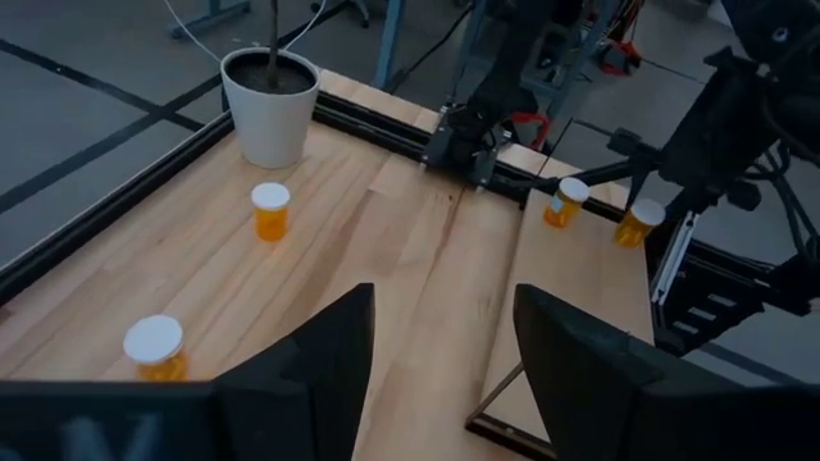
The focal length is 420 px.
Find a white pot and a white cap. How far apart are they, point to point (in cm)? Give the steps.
White pot: pixel (272, 115), depth: about 56.7 cm
White cap: pixel (151, 345), depth: about 36.2 cm
Gap in the image plane: about 26.3 cm
Depth gap = 56.7 - 36.2 = 20.5 cm
Distance = sqrt(gap in the image plane^2 + depth gap^2) = sqrt(26.3^2 + 20.5^2) = 33.3 cm
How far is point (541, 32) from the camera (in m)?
0.546
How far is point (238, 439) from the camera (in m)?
0.038
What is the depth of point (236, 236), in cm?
54.5
